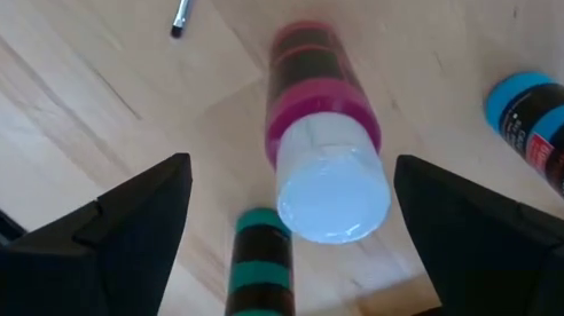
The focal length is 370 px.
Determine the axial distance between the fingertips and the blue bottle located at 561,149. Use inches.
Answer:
1.0 in.
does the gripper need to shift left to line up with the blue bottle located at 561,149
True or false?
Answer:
False.
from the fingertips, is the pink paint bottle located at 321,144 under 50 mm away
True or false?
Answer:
True.
